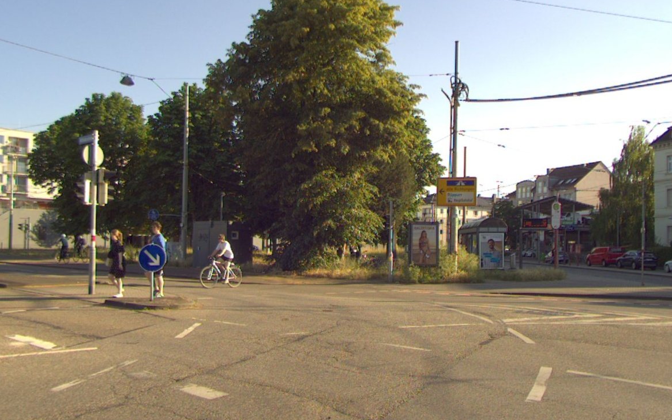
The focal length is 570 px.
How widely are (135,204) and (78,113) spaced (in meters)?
8.59

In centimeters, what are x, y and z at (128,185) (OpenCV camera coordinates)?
(-1914, -219, 5177)

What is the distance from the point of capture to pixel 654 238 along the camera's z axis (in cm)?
5883

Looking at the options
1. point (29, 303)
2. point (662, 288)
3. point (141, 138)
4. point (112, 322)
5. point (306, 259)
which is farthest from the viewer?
point (141, 138)

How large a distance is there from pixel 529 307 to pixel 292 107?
19.6 meters

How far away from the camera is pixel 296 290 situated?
16.4 meters

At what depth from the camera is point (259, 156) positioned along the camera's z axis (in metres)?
29.0

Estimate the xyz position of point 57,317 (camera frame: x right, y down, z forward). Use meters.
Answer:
(-4.80, 1.78, 9.58)

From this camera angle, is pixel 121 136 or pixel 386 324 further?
pixel 121 136

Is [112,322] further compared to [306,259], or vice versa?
[306,259]

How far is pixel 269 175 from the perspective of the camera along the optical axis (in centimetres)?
2909

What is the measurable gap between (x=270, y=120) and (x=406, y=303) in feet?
56.6

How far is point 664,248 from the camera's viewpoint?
5204 cm

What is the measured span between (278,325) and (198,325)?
4.32 feet

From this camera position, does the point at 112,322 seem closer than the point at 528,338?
No

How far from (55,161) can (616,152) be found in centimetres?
6380

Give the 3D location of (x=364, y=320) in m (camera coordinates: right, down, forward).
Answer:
(0.48, 1.81, 9.64)

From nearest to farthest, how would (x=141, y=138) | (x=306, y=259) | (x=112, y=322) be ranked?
(x=112, y=322) → (x=306, y=259) → (x=141, y=138)

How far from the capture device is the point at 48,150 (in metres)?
50.5

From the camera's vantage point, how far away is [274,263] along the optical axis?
28830 millimetres

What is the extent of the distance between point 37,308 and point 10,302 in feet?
4.72

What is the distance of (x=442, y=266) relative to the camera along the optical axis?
2517 cm

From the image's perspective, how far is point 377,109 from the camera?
2784 cm
